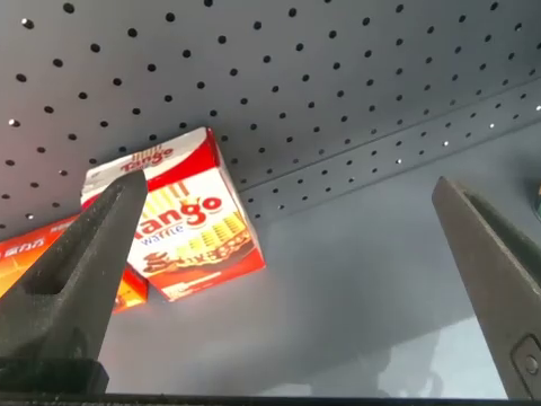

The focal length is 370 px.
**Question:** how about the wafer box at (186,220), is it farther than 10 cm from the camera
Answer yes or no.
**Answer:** yes

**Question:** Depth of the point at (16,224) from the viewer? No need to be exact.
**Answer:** roughly 30 cm

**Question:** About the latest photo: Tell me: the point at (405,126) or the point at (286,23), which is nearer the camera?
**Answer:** the point at (286,23)

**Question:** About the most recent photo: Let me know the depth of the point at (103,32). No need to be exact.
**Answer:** roughly 22 cm

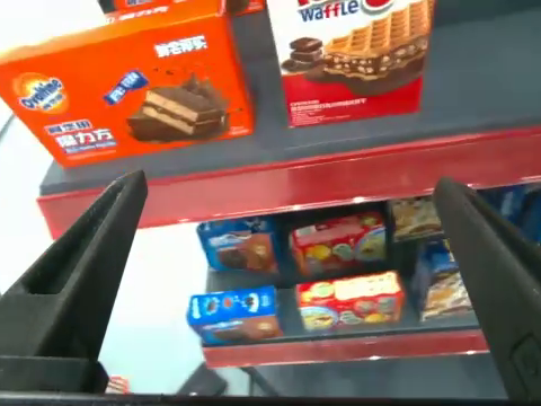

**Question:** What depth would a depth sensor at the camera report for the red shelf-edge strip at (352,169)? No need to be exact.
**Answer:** roughly 27 cm

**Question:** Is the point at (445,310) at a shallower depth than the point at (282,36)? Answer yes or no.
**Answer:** no

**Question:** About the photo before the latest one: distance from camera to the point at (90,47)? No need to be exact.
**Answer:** roughly 23 cm

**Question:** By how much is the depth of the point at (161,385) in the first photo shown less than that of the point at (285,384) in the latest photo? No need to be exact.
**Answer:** 72 cm

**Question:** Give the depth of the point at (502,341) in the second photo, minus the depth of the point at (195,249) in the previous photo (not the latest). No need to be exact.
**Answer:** -22 cm

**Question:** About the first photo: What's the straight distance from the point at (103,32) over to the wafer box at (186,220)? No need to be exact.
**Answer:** roughly 14 cm

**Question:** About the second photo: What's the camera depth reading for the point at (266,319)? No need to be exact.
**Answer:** roughly 59 cm

